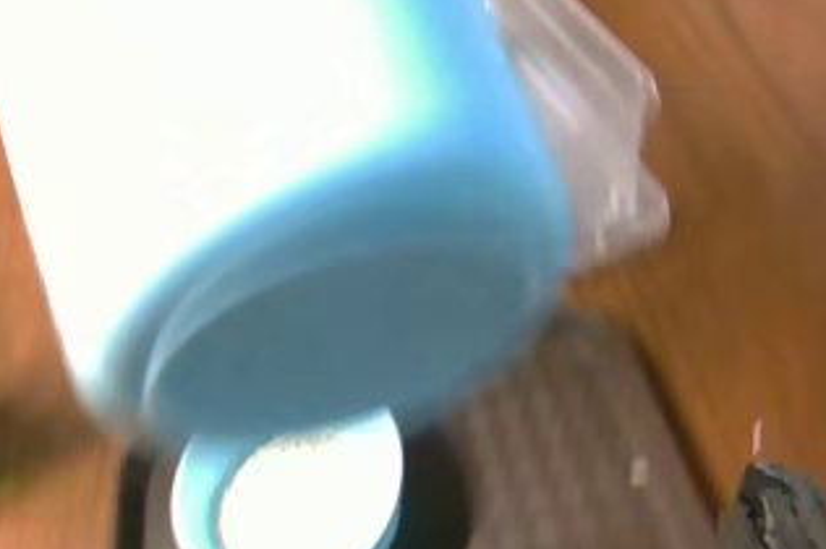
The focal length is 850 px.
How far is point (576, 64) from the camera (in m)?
0.556
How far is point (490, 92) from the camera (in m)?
0.096
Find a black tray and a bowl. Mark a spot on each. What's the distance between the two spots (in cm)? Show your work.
Black tray: at (550, 495), depth ≈ 42.5 cm
Bowl: at (283, 500), depth ≈ 45.5 cm
Difference across the image ≈ 13.5 cm
Depth difference = 45.5 - 42.5 = 3.0 cm
Distance = sqrt(difference across the image^2 + depth difference^2) = sqrt(13.5^2 + 3.0^2) = 13.8 cm
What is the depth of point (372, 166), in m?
0.087
